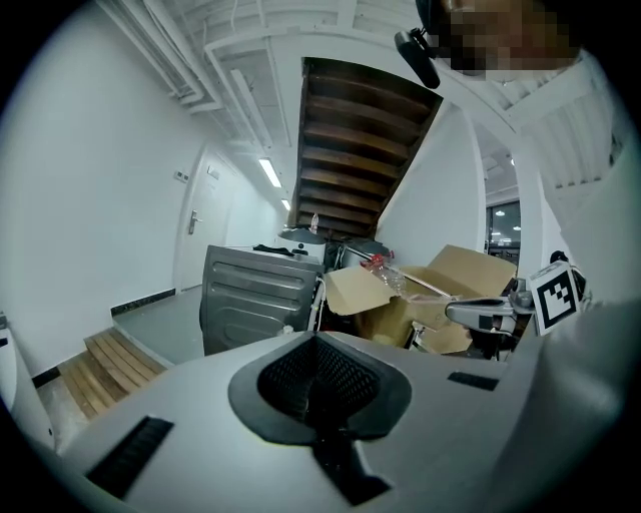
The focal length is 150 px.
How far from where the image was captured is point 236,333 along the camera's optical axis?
60.9 centimetres

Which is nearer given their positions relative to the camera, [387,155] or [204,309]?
[204,309]

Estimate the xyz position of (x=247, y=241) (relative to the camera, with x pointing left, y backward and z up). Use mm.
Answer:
(1805, -3610, 360)

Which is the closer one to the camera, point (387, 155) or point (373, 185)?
point (387, 155)

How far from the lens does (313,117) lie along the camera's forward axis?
1.249 metres

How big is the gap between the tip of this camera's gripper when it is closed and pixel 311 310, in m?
0.543

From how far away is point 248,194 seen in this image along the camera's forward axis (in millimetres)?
3174

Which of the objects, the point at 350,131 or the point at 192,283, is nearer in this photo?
the point at 350,131

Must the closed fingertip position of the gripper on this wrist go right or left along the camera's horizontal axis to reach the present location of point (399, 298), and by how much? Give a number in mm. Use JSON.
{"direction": "right", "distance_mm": 286}

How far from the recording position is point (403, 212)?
1.781 metres

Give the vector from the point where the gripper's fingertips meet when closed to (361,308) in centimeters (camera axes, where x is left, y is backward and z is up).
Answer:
(-13.1, -37.1, -12.1)

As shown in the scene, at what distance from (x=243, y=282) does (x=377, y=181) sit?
1.974 m

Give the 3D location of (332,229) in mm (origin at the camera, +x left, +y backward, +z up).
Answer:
(-211, -2485, 437)

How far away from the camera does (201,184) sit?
1.705 meters

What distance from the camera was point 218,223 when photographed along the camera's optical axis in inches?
92.09

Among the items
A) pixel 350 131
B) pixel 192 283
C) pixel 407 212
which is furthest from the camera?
pixel 192 283

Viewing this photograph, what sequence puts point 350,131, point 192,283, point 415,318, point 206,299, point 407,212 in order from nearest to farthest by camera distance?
point 415,318 < point 206,299 < point 350,131 < point 407,212 < point 192,283

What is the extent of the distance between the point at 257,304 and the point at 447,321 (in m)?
0.800

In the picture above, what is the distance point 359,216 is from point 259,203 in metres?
2.895

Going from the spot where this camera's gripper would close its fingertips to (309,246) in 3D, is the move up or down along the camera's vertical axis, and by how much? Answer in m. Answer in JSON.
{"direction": "up", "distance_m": 0.143}

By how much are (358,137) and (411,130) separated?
56.2 cm

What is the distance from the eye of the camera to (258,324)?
0.609m

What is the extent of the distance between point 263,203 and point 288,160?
1859 millimetres

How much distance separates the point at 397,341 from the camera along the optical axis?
0.505m

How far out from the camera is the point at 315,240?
1.492 meters

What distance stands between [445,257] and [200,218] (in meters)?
2.897

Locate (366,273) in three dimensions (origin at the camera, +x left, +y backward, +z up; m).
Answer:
(-0.248, -0.781, -0.090)
